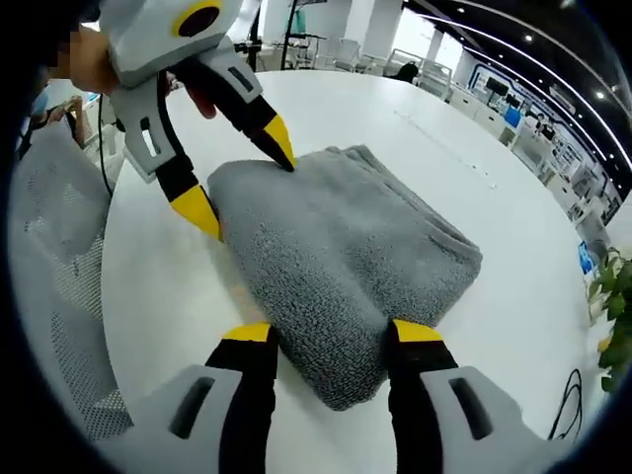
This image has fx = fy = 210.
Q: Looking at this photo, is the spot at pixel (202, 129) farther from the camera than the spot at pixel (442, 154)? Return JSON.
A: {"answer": false}
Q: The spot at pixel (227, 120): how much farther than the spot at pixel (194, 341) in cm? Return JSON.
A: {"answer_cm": 18}
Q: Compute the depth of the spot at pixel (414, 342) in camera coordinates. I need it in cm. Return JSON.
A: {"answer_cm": 8}
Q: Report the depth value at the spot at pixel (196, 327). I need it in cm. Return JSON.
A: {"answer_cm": 11}
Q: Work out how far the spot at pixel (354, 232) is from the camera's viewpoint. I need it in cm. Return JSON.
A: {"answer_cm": 15}
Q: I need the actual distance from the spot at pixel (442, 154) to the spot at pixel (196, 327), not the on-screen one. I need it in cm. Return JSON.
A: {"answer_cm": 43}
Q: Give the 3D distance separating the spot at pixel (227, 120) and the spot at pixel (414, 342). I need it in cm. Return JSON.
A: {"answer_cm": 37}
